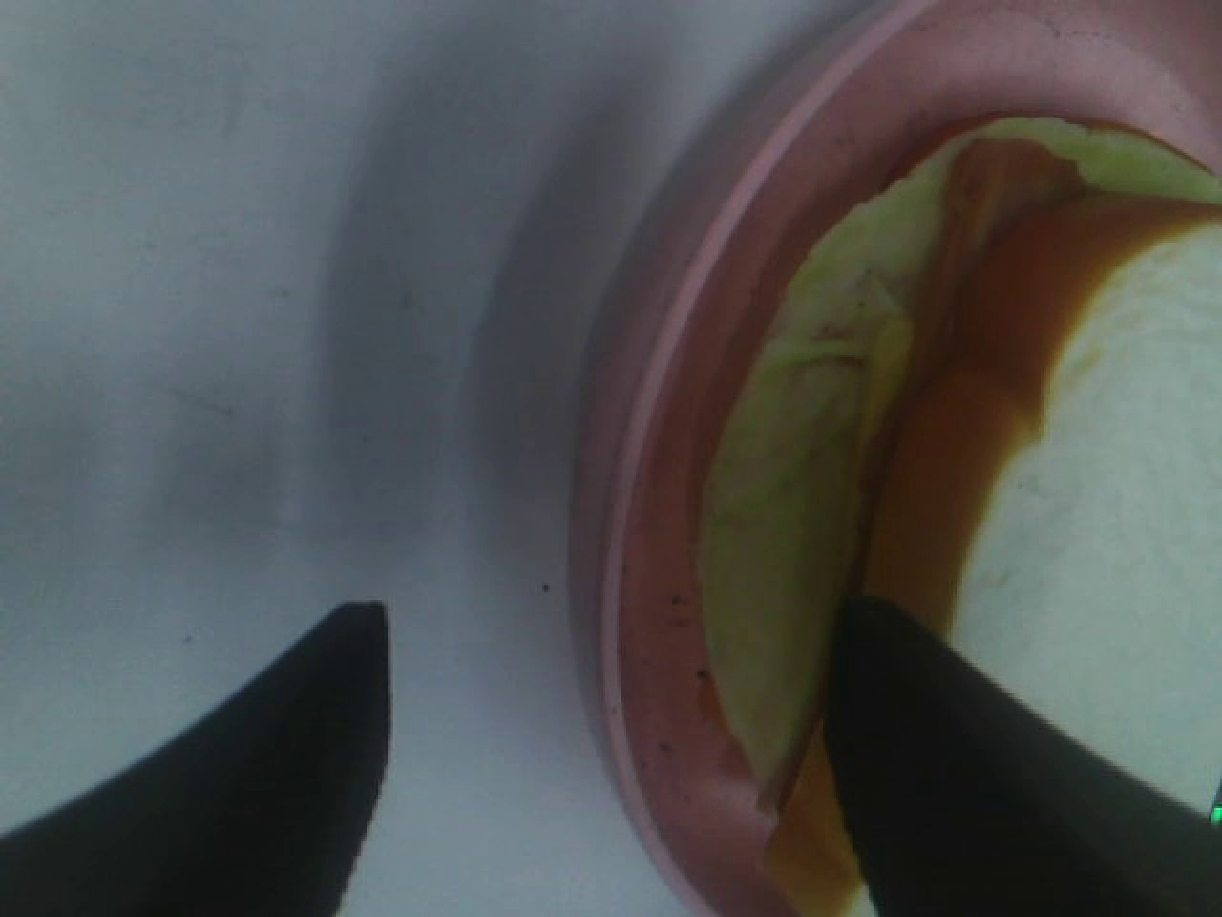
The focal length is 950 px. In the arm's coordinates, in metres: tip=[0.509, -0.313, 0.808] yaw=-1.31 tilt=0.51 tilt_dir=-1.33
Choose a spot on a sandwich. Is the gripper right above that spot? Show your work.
Sandwich: at (802, 480)
Where the gripper would land: (461, 511)
Gap right in the picture: about 0.052 m
Gap up in the picture: about 0.005 m
Picture right, in the arm's axes = (cos(yaw), sin(yaw)) = (cos(-1.31), sin(-1.31)) = (0.258, -0.966)
Picture up, in the arm's axes = (-sin(yaw), cos(yaw)) = (0.966, 0.258)
Move = gap right * picture right + gap up * picture up = 0.052 * (0.258, -0.966) + 0.005 * (0.966, 0.258) = (0.018, -0.049) m
Target = tip + move = (0.509, -0.313) + (0.018, -0.049) = (0.527, -0.362) m
Distance to move = sqrt(0.018^2 + (-0.049)^2) = 0.052 m
Lined up (within 0.02 m)? 0.052 >= 0.02, so no
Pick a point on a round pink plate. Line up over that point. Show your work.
Round pink plate: at (659, 497)
Where the gripper would land: (461, 511)
Gap right in the picture: about 0.031 m
Gap up in the picture: about 0.001 m
Picture right, in the arm's axes = (cos(yaw), sin(yaw)) = (cos(-1.31), sin(-1.31)) = (0.258, -0.966)
Picture up, in the arm's axes = (-sin(yaw), cos(yaw)) = (0.966, 0.258)
Move = gap right * picture right + gap up * picture up = 0.031 * (0.258, -0.966) + 0.001 * (0.966, 0.258) = (0.009, -0.030) m
Target = tip + move = (0.509, -0.313) + (0.009, -0.030) = (0.518, -0.343) m
Distance to move = sqrt(0.009^2 + (-0.030)^2) = 0.031 m
Already lined up (within 0.02 m)? 0.031 >= 0.02, so no
